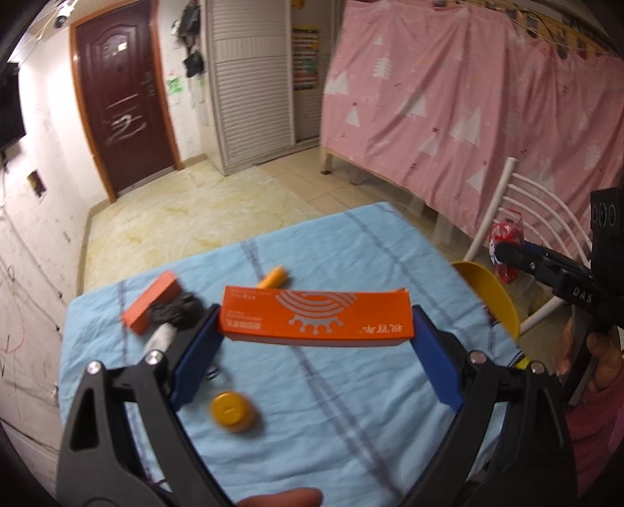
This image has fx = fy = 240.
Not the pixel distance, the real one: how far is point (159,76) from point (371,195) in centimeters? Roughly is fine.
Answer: 226 cm.
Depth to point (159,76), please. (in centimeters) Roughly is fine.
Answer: 145 cm.
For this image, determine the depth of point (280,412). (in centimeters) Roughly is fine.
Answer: 18 cm.
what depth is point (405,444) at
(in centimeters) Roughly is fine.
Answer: 15 cm.
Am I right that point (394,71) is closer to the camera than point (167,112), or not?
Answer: Yep.
